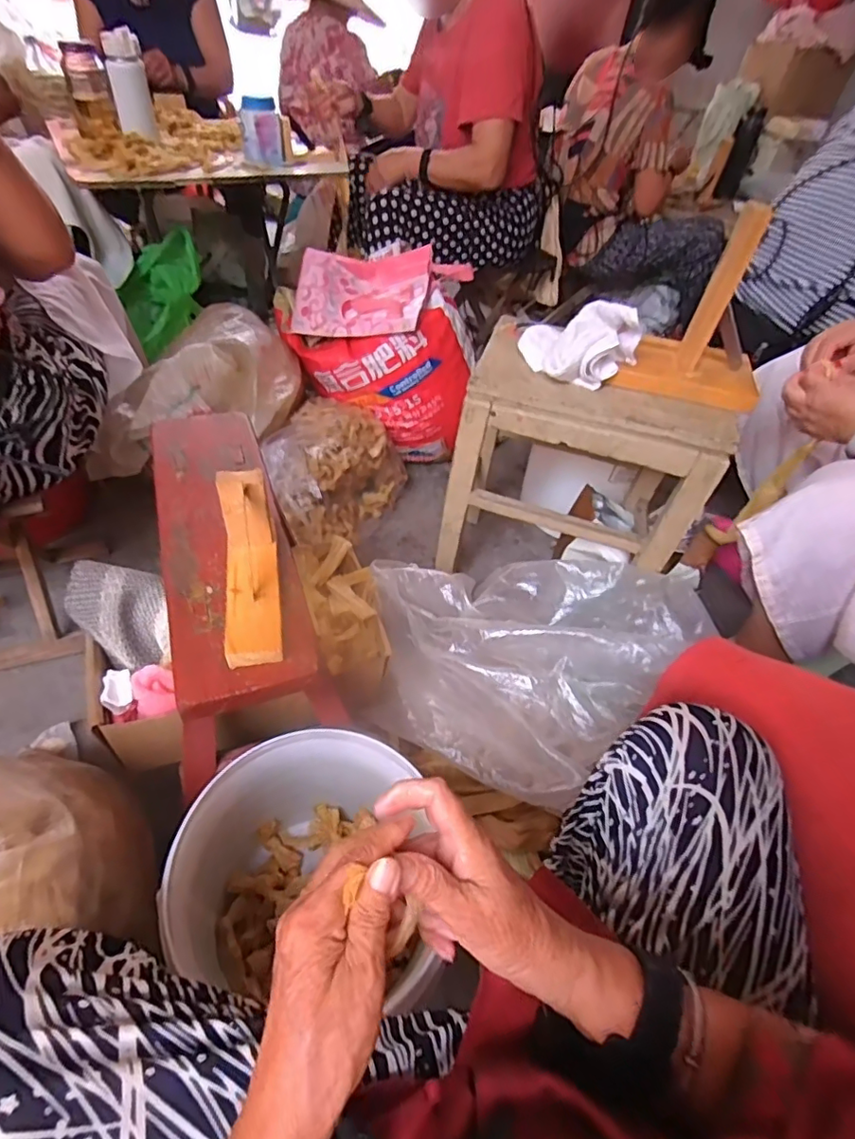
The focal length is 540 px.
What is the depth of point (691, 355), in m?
0.653
